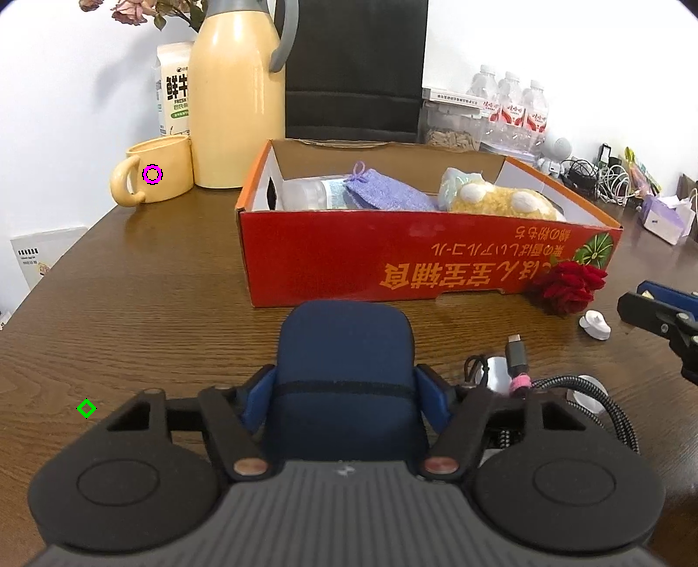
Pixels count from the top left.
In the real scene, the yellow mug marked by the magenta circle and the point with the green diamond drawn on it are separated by 0.325 m, point to point.
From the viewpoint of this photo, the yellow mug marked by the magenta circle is 0.351 m away.
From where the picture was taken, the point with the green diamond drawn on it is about 0.135 m away.
